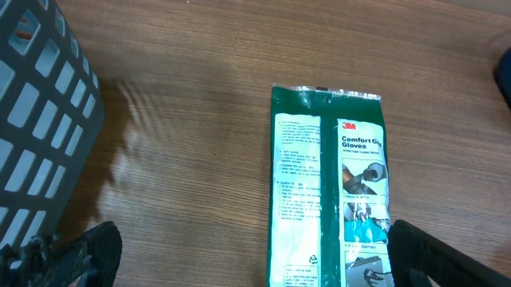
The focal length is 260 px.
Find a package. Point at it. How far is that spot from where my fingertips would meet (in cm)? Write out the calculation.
Where the fingertips would meet: pixel (253, 236), depth ~ 9.5 cm
Package: pixel (329, 198), depth ~ 26.5 cm
Forward = object depth - fingertip depth = 26.5 - 9.5 = 17.0 cm
Right of the fingertips ~ 7.6 cm
Down from the fingertips ~ 2.1 cm
Straight-line distance = sqrt(forward**2 + right**2 + down**2) = sqrt(17.0**2 + 7.6**2 + 2.1**2) = 18.7 cm
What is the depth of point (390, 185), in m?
0.293
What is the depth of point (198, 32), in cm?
33.4
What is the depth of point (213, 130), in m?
0.292
